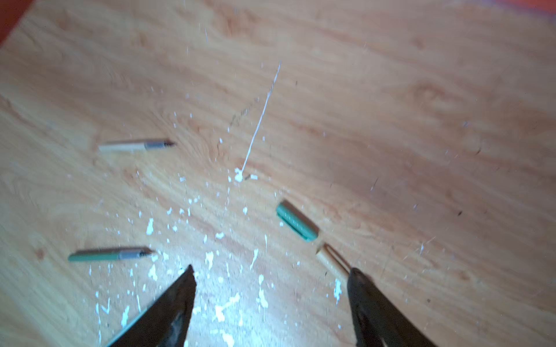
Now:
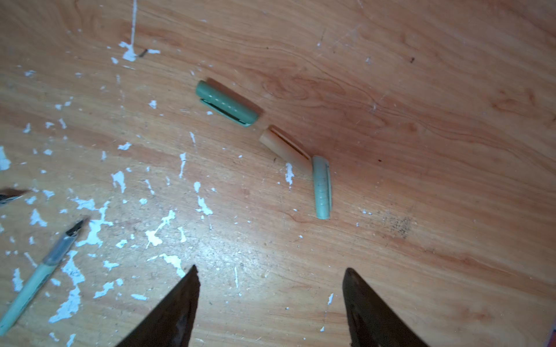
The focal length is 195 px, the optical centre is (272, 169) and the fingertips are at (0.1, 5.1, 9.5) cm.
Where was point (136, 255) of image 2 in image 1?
[203, 324]
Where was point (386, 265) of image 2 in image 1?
out of view
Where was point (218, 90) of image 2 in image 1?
[291, 211]
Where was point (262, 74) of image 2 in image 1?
[324, 203]
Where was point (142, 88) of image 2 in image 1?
[241, 198]
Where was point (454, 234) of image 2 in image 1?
out of view
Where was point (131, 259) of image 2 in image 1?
[199, 327]
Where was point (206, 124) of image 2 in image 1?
[277, 232]
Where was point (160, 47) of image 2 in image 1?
[258, 174]
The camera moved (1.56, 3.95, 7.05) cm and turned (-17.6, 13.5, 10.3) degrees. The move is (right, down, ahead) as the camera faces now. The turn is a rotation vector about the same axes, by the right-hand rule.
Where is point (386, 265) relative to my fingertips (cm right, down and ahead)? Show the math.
Match in image 1: out of view, so can't triangulate
Depth by eye ≈ 21.6 cm
Right of the camera ≈ 12.7 cm
Down from the camera ≈ 9.9 cm
Offset = (right, down, depth) - fingertips = (12.7, 9.9, 21.6) - (0.1, 5.1, 9.5) = (12.6, 4.8, 12.1) cm
Between the fingers? no
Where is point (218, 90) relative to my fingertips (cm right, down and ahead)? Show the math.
Match in image 1: (291, 211)
Lens distortion: small, but non-square pixels can throw off triangulation
Depth by eye ≈ 17.4 cm
Right of the camera ≈ -4.8 cm
Down from the camera ≈ -6.6 cm
Offset = (right, down, depth) - fingertips = (-4.8, -6.6, 17.4) - (0.1, 5.1, 9.5) = (-4.9, -11.7, 7.9) cm
Between the fingers? no
